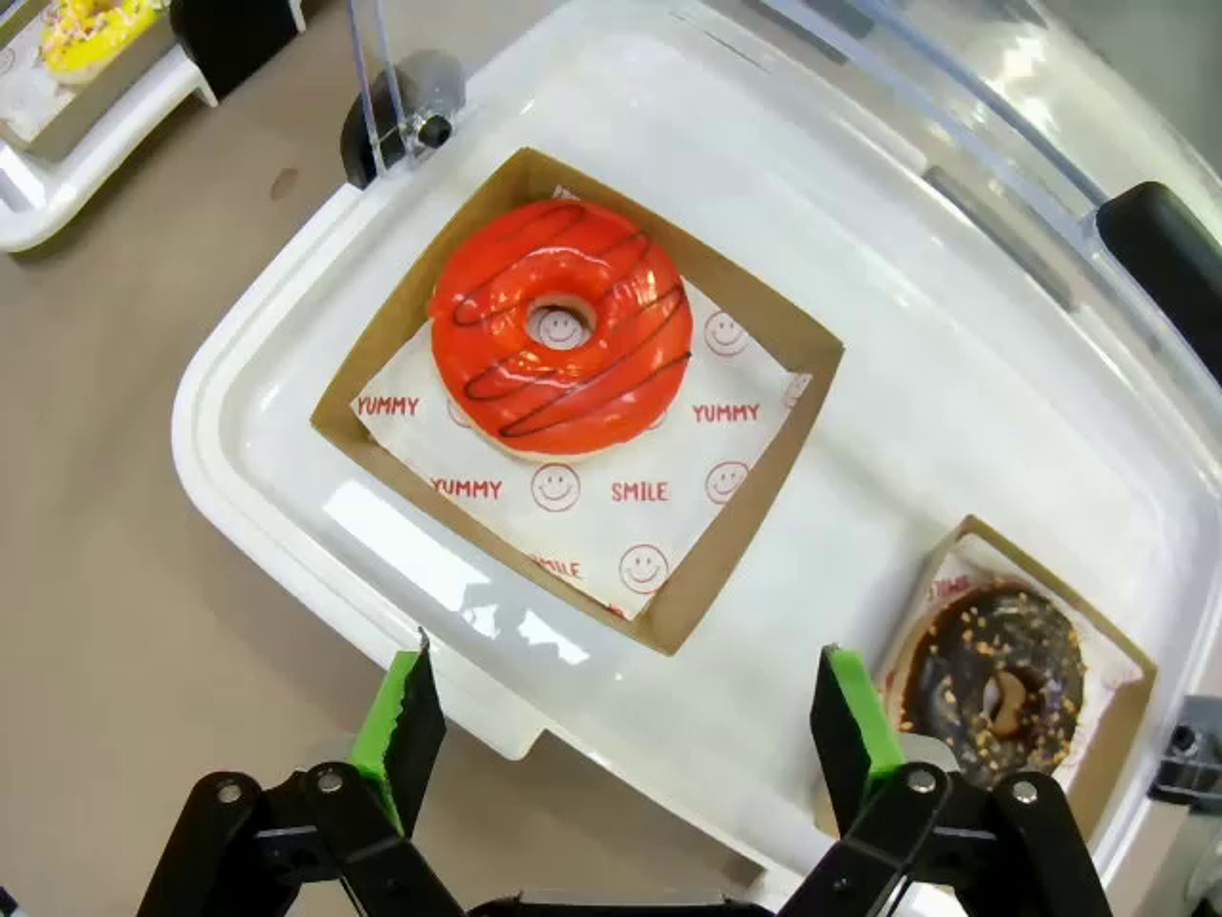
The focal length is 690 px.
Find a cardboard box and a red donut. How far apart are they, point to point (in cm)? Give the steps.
Cardboard box: pixel (787, 333), depth ~ 24.5 cm
Red donut: pixel (575, 256), depth ~ 22.4 cm
Difference across the image ~ 7.9 cm
Depth difference = 24.5 - 22.4 = 2.1 cm
Total distance = sqrt(difference across the image**2 + depth difference**2) = sqrt(7.9**2 + 2.1**2) = 8.2 cm
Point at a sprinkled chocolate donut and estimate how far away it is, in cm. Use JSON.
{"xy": [990, 682], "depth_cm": 23.1}
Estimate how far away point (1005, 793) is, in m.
0.084
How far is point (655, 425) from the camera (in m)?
0.250
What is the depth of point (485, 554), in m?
0.239
